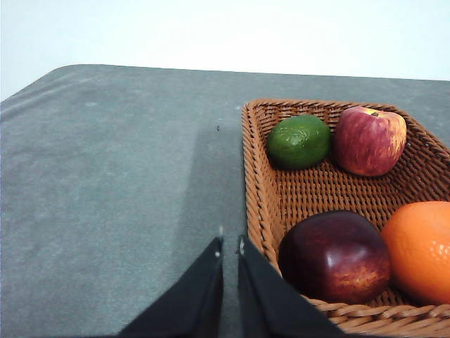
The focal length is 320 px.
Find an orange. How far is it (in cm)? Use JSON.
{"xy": [422, 249], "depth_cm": 20.1}
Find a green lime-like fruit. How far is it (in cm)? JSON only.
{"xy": [299, 141], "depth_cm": 33.0}
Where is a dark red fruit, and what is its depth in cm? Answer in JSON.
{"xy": [337, 255], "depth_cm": 18.8}
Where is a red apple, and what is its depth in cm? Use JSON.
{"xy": [369, 139], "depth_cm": 31.9}
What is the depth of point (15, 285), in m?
0.236
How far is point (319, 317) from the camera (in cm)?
7.4
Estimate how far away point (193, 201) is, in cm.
32.8
